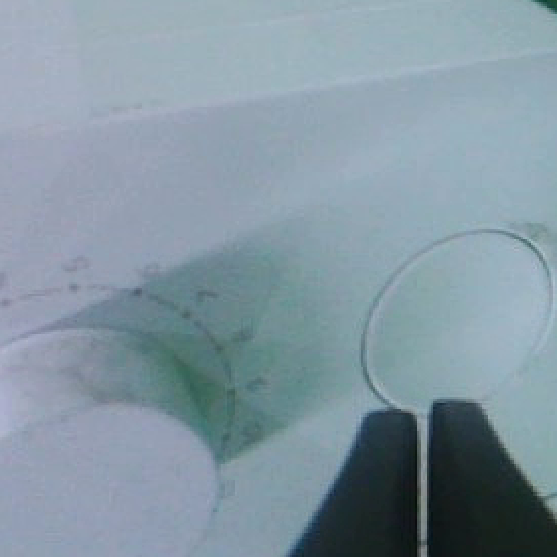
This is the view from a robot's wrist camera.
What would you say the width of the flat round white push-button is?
33 mm
